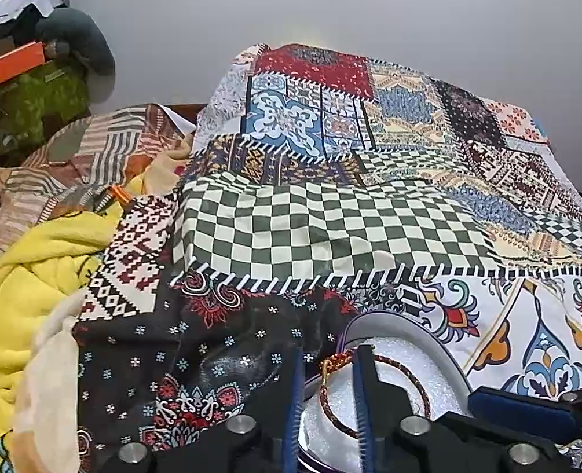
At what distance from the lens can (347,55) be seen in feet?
2.35

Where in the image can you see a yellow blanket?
[22,311]

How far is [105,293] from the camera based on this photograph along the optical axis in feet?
0.76

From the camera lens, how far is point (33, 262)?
1.011 feet

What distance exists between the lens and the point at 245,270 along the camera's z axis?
0.25 m

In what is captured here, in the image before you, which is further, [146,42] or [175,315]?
[146,42]

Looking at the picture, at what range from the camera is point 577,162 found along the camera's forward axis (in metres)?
1.47

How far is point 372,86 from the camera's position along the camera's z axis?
0.67 metres

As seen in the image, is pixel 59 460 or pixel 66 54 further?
pixel 66 54

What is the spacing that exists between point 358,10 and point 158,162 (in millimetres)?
1121

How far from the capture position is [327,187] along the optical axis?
328mm

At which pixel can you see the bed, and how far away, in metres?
(387, 218), 0.275 metres

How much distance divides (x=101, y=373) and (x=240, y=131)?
0.40m

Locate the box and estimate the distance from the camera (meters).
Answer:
(436, 358), 0.176 meters

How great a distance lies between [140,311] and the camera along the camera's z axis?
213mm

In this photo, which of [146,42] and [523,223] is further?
[146,42]

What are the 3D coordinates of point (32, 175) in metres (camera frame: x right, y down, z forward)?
(-0.593, -0.152, 0.645)

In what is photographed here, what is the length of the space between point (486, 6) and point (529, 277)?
56.66 inches

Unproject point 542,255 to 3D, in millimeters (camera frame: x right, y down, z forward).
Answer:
(223, 12, 261)

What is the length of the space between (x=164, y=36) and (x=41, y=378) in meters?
1.48
